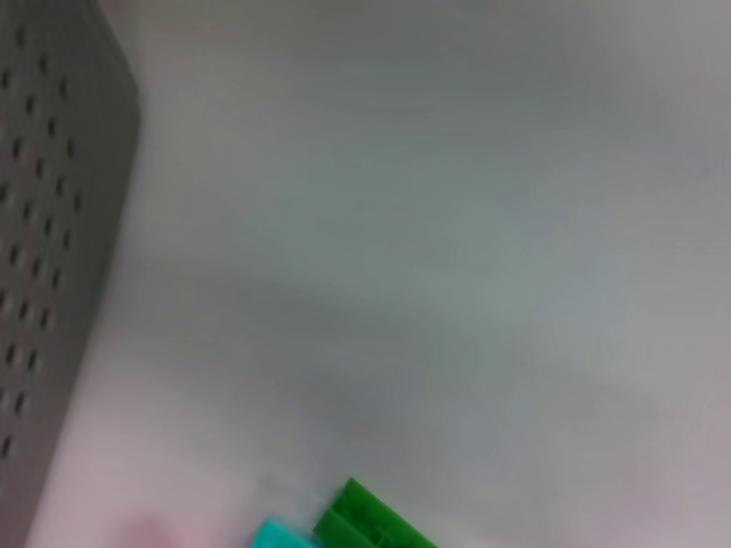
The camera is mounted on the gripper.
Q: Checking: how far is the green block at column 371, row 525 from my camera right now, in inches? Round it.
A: 7
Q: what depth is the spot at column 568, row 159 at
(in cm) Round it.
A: 21
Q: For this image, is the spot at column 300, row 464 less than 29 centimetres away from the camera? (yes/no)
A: Yes
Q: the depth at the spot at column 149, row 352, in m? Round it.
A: 0.20
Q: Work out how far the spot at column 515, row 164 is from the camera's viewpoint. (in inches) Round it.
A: 8
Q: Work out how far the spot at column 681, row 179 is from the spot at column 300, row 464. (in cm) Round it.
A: 14
